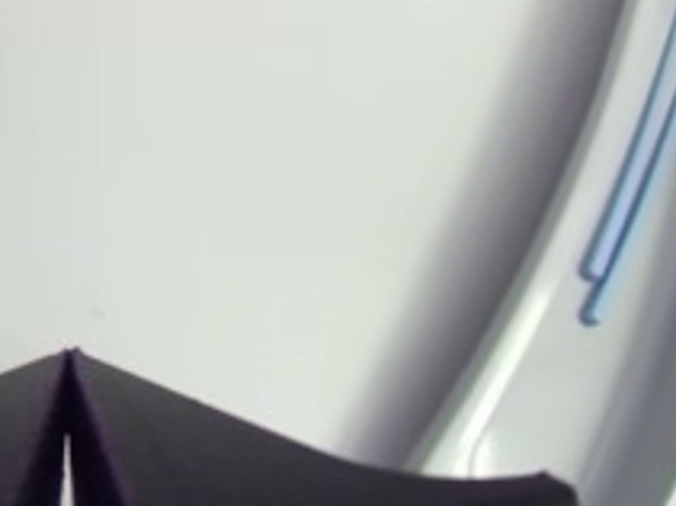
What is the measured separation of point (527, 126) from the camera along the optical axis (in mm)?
275

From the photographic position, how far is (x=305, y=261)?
0.229 meters

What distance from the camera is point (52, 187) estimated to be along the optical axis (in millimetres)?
210

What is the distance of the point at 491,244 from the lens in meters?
0.253

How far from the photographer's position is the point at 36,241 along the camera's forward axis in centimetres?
20.4

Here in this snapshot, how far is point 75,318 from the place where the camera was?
0.201 meters

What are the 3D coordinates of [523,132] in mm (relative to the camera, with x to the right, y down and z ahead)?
(73, -43, 273)

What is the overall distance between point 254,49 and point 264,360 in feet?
0.352

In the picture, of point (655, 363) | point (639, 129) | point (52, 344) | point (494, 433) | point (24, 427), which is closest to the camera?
point (24, 427)

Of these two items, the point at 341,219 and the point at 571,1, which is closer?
the point at 341,219

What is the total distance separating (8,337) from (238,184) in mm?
86

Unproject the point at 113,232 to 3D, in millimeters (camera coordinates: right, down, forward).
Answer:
(-67, -6, 212)

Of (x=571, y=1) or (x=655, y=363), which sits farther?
(x=571, y=1)

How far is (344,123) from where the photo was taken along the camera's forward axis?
0.817 feet

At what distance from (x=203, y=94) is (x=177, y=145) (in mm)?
21

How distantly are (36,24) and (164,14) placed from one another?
4.5 centimetres

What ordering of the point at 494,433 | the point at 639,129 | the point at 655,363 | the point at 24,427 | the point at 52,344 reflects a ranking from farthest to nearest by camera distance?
the point at 639,129
the point at 655,363
the point at 494,433
the point at 52,344
the point at 24,427

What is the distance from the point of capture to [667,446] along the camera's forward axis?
0.222 meters

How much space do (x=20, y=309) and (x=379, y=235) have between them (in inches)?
4.55

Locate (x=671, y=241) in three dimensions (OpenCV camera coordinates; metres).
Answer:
(0.140, -0.001, 0.278)

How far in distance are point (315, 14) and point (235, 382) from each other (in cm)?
13.6

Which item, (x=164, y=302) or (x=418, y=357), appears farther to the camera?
(x=418, y=357)

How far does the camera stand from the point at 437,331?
0.236m
